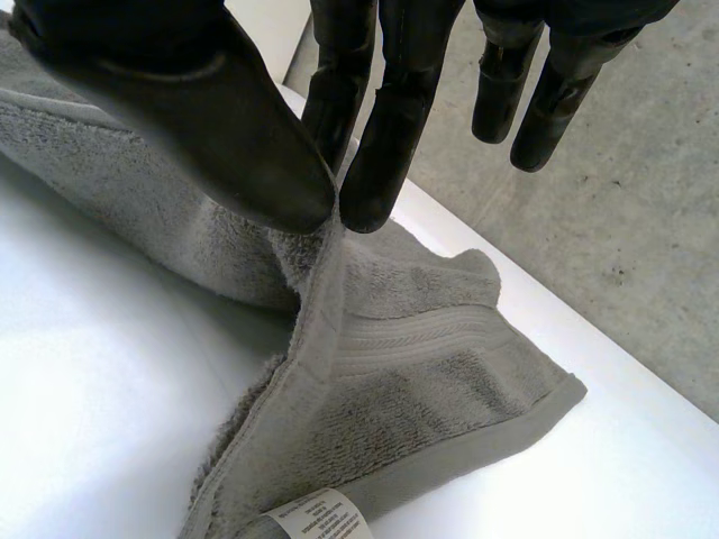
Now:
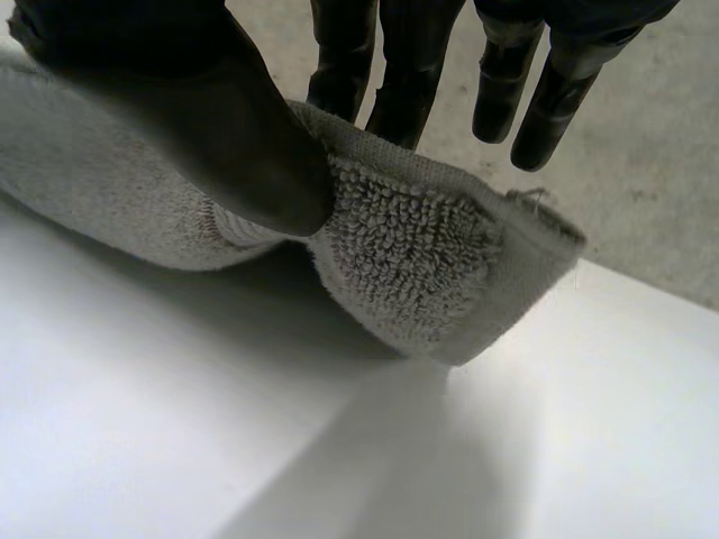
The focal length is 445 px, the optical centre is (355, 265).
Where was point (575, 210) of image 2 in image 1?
[716, 359]
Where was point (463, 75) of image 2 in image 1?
[622, 168]
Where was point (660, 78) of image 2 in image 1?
out of view
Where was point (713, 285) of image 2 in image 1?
out of view
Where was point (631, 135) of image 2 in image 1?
out of view
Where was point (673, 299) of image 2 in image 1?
out of view
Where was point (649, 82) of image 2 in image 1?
out of view
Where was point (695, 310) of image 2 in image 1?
out of view
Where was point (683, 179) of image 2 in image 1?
out of view
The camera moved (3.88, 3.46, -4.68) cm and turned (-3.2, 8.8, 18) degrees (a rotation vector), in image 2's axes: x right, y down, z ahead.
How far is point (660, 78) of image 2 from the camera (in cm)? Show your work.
In image 1: out of view, so can't triangulate
Estimated depth ≈ 54.1 cm
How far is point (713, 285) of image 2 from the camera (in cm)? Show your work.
In image 1: out of view, so can't triangulate
Estimated depth ≈ 57.0 cm
